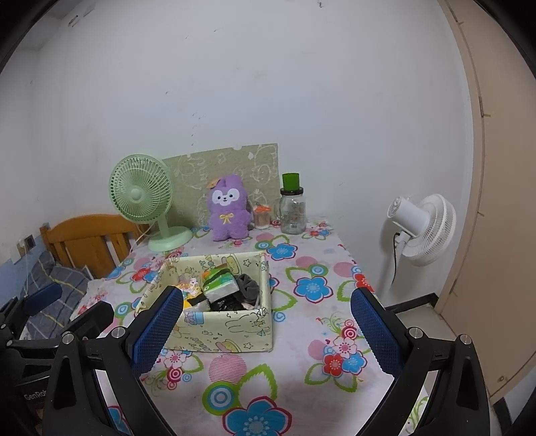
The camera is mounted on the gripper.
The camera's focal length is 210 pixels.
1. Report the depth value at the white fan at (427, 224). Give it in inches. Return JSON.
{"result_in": 22.6}
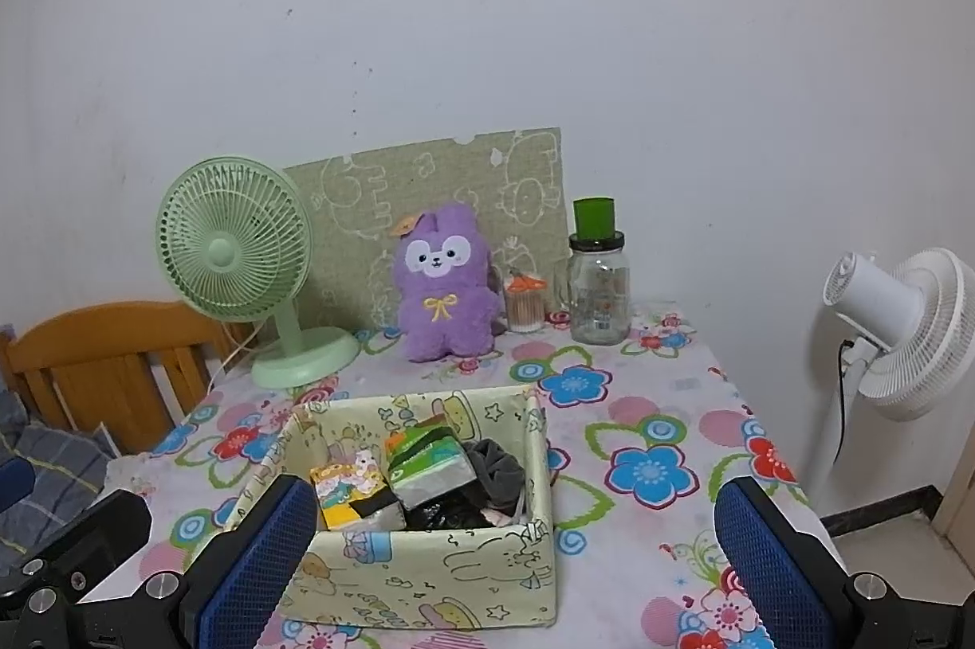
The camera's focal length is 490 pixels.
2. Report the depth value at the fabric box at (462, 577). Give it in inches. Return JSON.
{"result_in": 9.7}
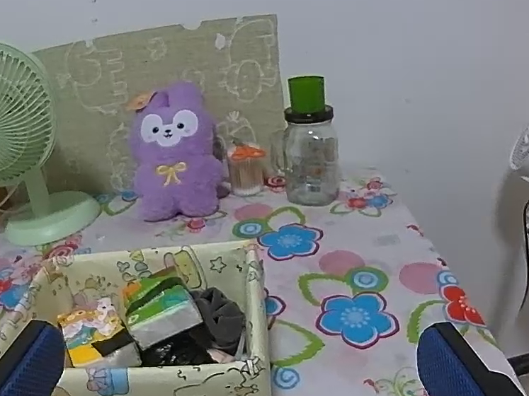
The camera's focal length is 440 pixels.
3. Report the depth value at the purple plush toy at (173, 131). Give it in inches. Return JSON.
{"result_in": 25.6}
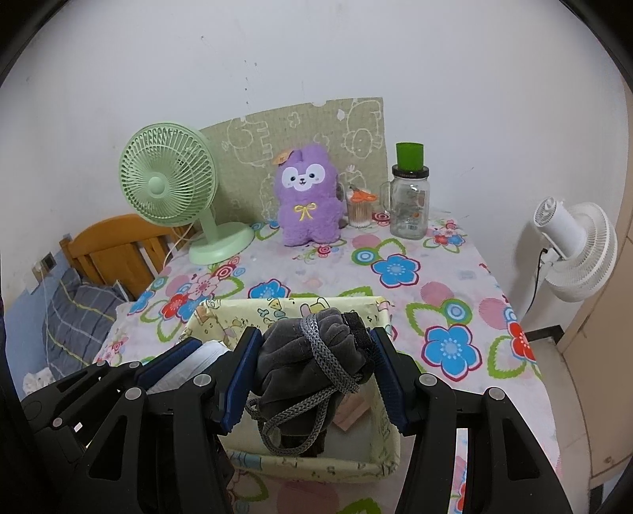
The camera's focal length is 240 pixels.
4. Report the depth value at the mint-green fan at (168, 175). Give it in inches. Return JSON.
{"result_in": 13.5}
